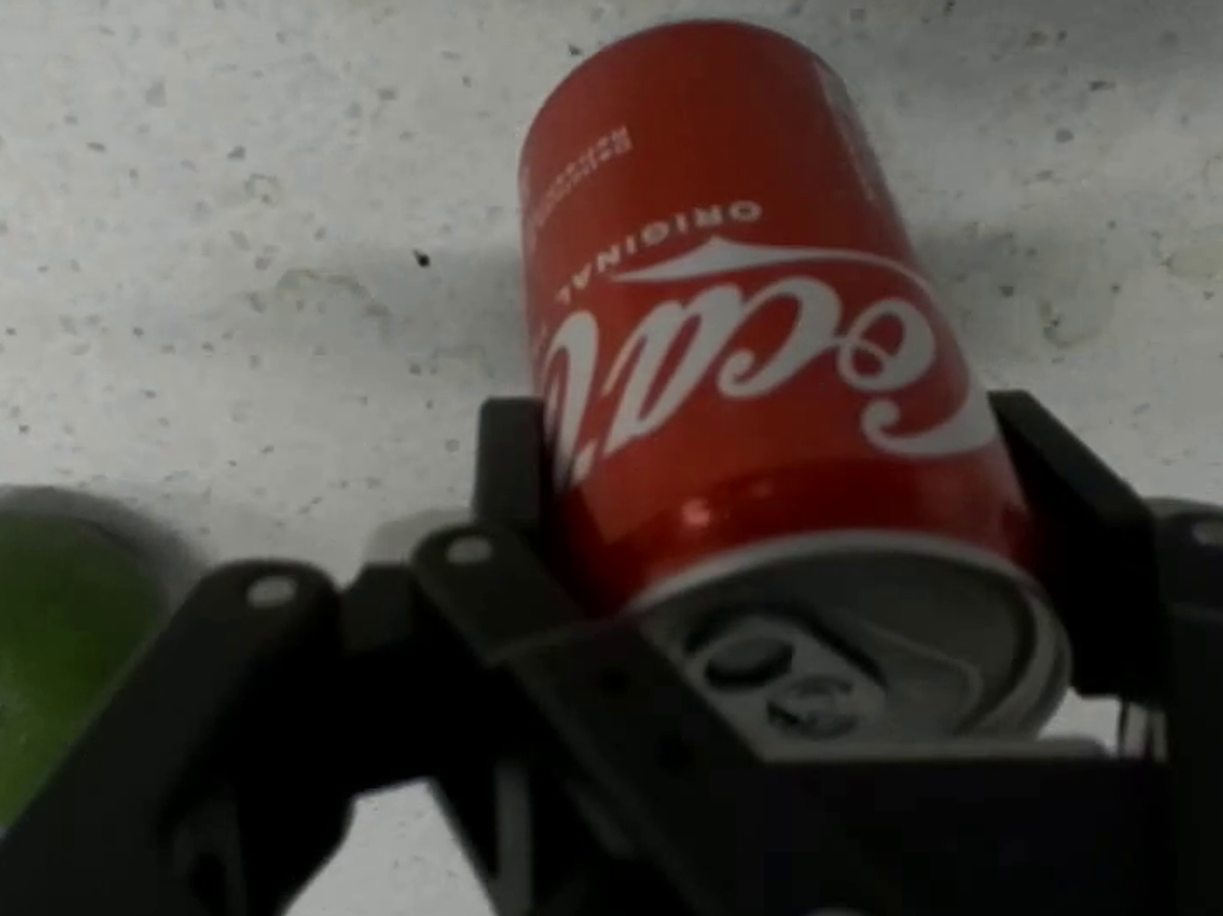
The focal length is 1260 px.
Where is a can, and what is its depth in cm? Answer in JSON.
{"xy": [787, 494], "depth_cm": 12.4}
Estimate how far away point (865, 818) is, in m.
0.090
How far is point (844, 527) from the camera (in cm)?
12.2
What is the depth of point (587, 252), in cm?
16.0
